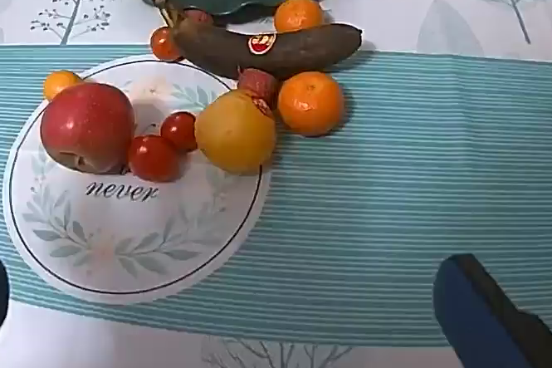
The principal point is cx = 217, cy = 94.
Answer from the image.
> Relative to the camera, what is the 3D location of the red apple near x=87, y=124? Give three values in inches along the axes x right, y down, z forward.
(-3.4, 0.4, 12.5)
